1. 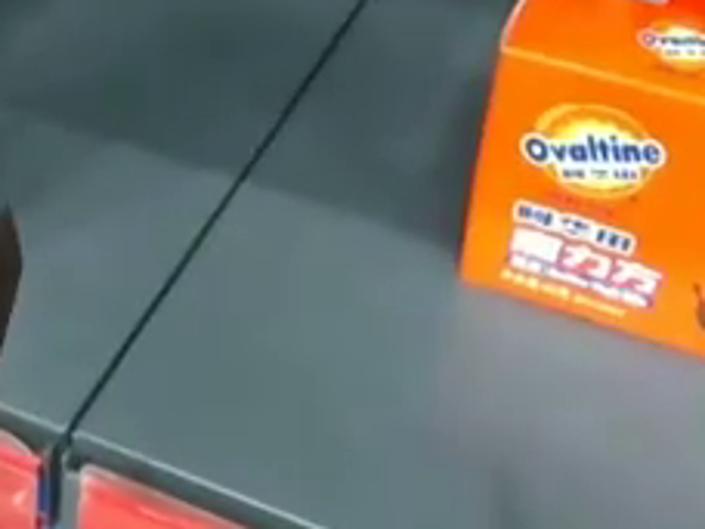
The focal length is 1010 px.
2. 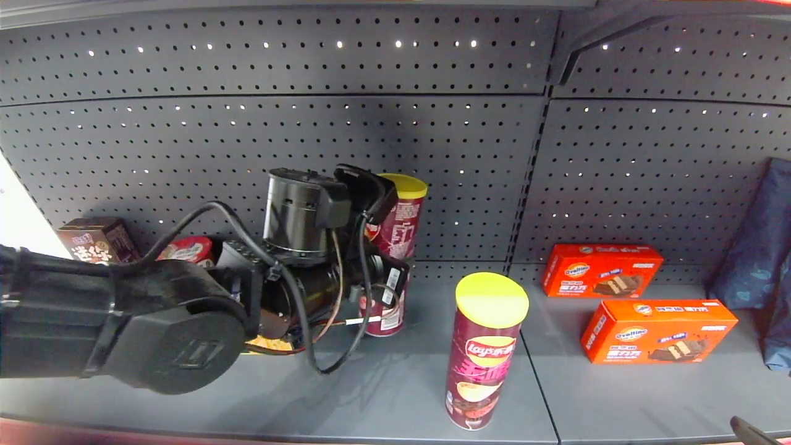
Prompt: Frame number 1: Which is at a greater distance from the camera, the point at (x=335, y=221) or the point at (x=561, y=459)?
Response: the point at (x=335, y=221)

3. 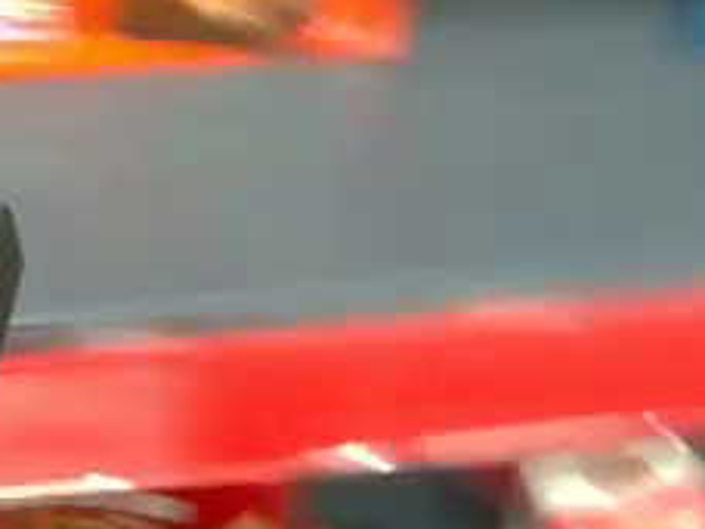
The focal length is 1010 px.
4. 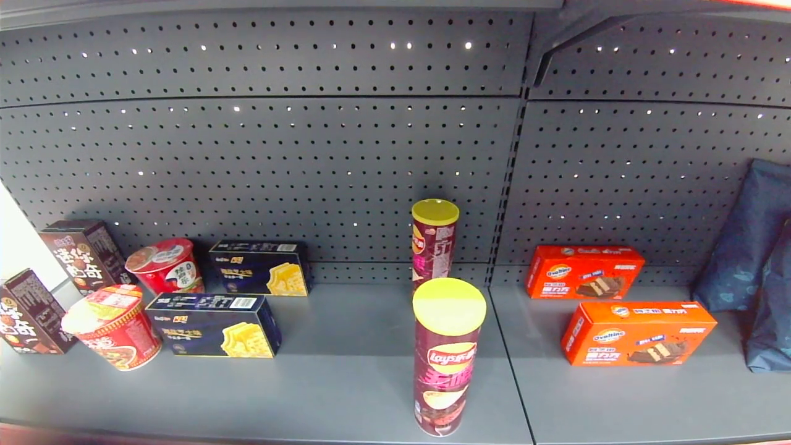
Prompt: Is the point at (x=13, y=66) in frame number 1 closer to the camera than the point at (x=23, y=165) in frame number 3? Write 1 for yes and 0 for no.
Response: 0

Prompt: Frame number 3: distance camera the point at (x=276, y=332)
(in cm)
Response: 26.3 centimetres

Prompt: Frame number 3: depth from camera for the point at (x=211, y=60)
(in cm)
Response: 34.0 centimetres

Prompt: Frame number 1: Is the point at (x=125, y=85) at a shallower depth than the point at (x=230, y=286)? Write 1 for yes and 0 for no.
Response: 0

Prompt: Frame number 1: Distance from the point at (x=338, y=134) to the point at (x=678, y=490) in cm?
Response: 18.2 centimetres

